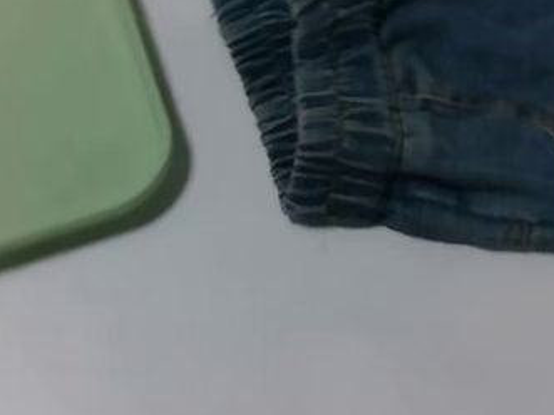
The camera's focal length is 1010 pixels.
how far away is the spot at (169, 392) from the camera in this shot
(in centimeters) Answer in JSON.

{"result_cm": 36.4}

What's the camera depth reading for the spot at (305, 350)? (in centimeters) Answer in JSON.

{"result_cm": 37.0}

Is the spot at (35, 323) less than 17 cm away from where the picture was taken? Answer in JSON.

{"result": false}

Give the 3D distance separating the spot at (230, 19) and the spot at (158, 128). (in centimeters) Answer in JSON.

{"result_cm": 6.8}

